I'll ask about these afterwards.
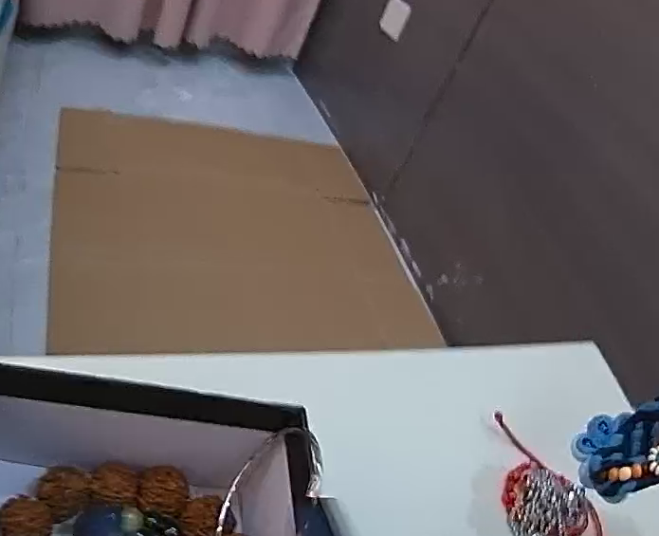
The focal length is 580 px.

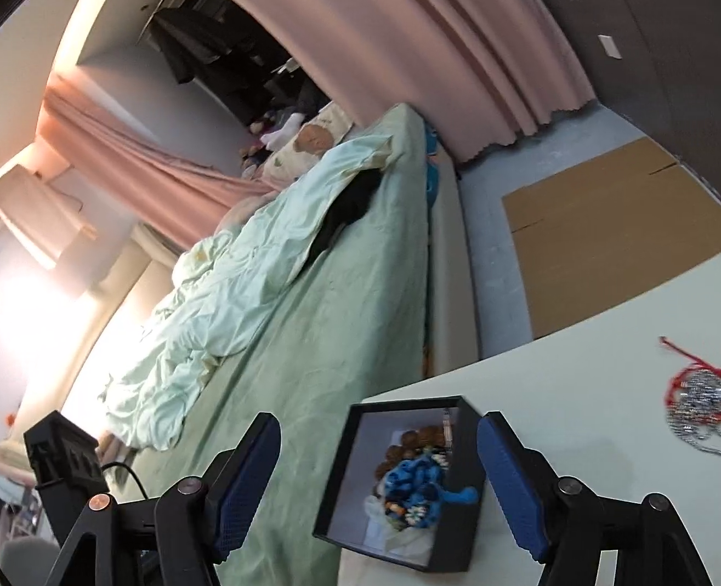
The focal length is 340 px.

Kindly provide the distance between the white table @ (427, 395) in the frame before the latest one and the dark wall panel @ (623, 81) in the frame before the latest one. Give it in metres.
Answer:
0.700 metres
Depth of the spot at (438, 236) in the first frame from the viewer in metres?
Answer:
1.117 metres
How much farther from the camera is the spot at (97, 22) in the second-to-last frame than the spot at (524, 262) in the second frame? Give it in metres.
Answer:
0.457 metres
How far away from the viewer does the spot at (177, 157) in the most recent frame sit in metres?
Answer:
1.699 metres
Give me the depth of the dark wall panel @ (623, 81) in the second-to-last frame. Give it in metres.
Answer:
0.757 metres
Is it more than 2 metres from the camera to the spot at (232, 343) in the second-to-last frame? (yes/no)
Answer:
No
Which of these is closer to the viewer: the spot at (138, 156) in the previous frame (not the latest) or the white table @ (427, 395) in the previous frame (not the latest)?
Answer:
The white table @ (427, 395) in the previous frame (not the latest)
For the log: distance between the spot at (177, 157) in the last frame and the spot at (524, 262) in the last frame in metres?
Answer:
1.907 metres
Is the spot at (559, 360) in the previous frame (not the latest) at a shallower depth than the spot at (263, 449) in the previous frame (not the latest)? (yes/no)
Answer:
No
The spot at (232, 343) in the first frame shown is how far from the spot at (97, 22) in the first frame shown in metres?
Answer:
1.037 metres
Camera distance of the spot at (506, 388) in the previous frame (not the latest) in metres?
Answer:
0.323 metres
